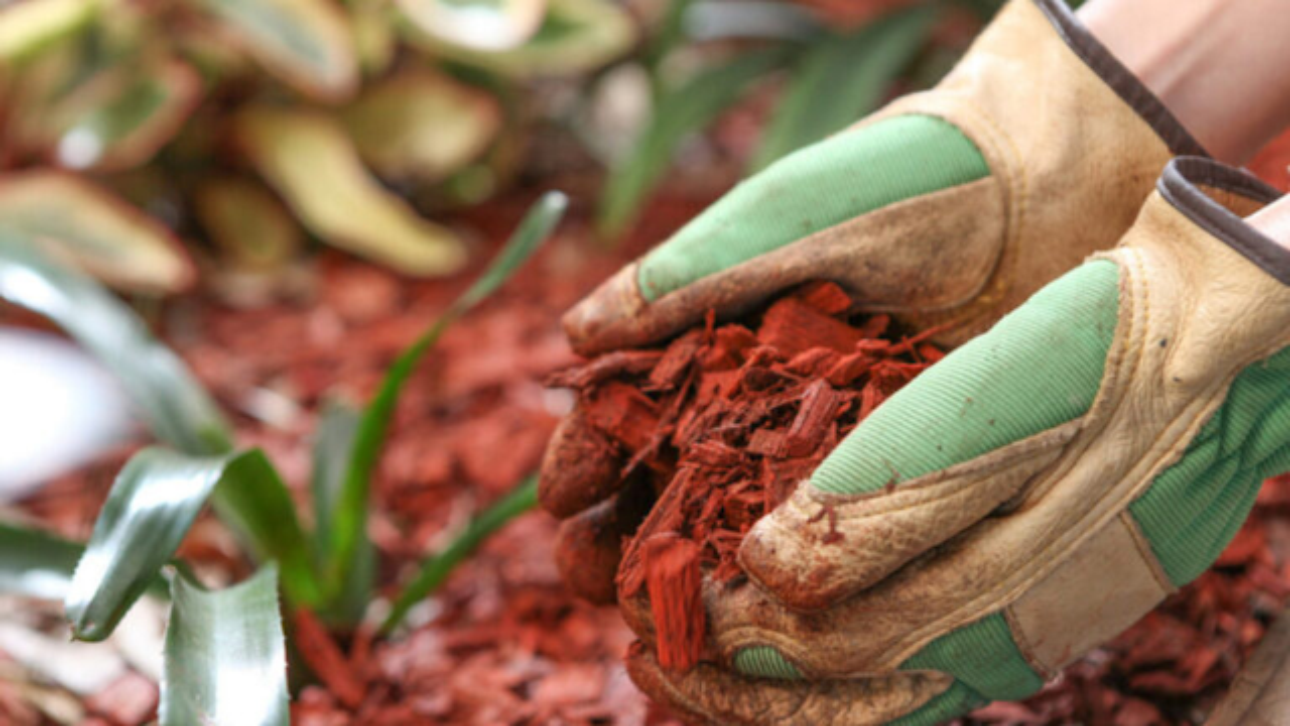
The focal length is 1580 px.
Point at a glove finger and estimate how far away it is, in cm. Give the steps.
Position in the image: (819, 230)
Edge pixels: (565, 319), (996, 182)
Apparent size = √((996 - 565)² + (319 - 182)²) = 452 px
Real size ≈ 11.6 cm
Depth = focal length · real size / apparent size = 1580 · 11.6 / 452 = 40.5 cm
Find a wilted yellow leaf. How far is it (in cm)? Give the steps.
Position in the image: (341, 192)
Edge pixels: (240, 113), (450, 273)
Apparent size = √((450 - 240)² + (273 - 113)²) = 264 px
Real size ≈ 12.6 cm
Depth = focal length · real size / apparent size = 1580 · 12.6 / 264 = 75.4 cm
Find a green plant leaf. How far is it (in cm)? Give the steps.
Position in the image: (402, 370)
Edge pixels: (325, 579), (547, 192)
Apparent size = √((547 - 325)² + (579 - 192)²) = 446 px
Real size ≈ 13.0 cm
Depth = focal length · real size / apparent size = 1580 · 13.0 / 446 = 46.1 cm
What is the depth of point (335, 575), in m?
0.47
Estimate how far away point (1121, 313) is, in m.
0.35
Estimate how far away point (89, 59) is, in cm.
72.0
